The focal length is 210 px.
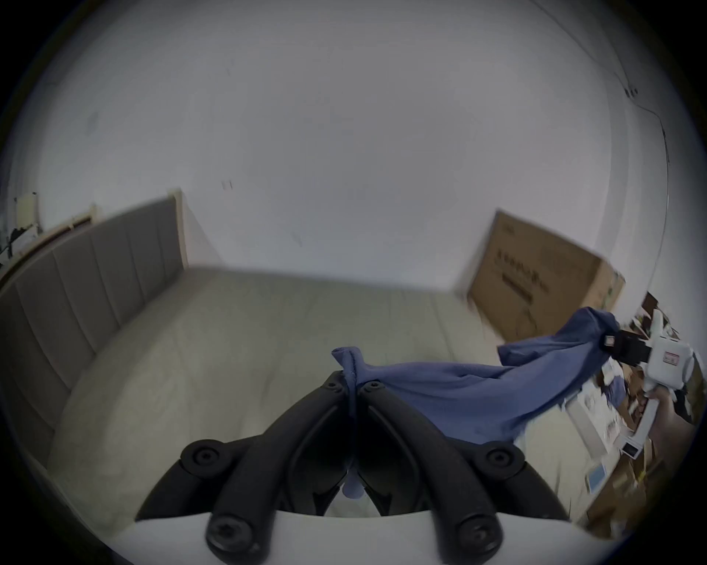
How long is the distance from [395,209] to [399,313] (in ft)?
1.434

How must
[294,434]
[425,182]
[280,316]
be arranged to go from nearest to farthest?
1. [294,434]
2. [280,316]
3. [425,182]

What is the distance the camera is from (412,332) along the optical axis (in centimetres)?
65.8

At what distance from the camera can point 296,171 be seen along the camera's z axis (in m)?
0.728

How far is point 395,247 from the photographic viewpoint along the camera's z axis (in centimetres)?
93.1

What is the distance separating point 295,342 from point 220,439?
31.7 centimetres

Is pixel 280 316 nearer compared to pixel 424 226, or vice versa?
pixel 280 316

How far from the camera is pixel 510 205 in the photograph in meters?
0.863

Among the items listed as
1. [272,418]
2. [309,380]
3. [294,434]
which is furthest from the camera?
[309,380]

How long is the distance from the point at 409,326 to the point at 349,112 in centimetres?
83.0

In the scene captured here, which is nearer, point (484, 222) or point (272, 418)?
point (272, 418)

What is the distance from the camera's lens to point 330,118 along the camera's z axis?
634mm

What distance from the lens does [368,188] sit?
79.2 cm

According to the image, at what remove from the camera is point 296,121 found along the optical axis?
0.624 meters

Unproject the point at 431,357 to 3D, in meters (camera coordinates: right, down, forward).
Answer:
(0.227, 0.218, 0.562)

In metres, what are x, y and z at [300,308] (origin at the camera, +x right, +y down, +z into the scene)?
(-0.175, 0.084, 0.672)

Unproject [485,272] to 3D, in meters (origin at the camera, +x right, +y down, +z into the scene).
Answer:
(0.657, -0.057, 0.913)

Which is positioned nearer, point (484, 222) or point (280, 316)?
point (280, 316)

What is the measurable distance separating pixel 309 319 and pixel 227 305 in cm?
28.8

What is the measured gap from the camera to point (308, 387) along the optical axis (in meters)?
0.423

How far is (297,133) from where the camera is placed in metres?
0.649

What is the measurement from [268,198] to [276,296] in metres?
0.403

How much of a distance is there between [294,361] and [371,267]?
59.9 cm
